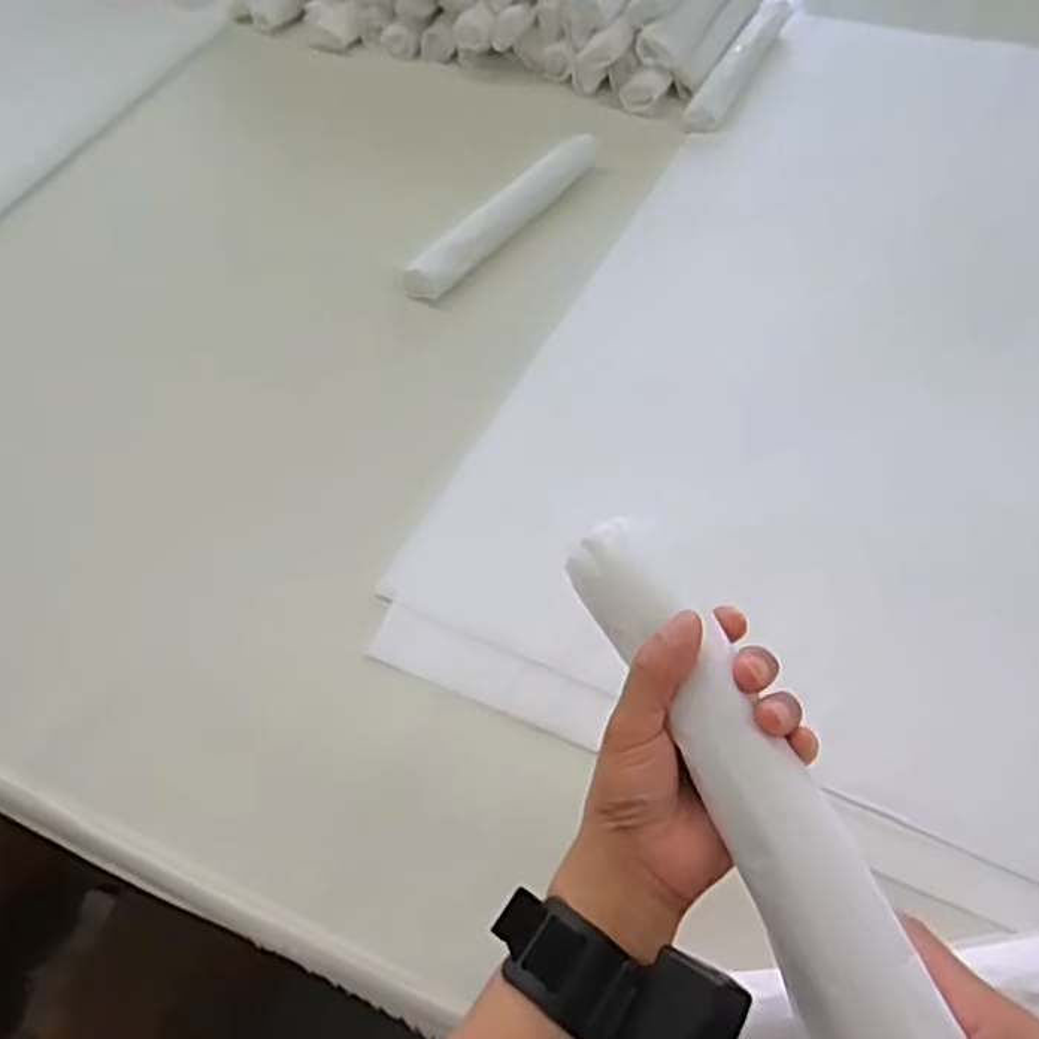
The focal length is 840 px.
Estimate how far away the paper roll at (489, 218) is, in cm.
93.2
